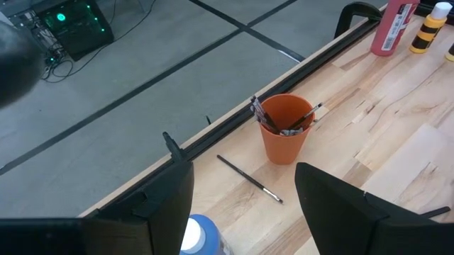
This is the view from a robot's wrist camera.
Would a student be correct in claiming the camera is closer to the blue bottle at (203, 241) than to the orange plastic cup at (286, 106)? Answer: yes
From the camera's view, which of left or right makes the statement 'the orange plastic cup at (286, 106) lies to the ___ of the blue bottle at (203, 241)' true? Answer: right
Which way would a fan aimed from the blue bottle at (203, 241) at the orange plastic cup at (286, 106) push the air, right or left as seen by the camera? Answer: right
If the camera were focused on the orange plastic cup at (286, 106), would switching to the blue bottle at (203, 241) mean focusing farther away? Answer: no
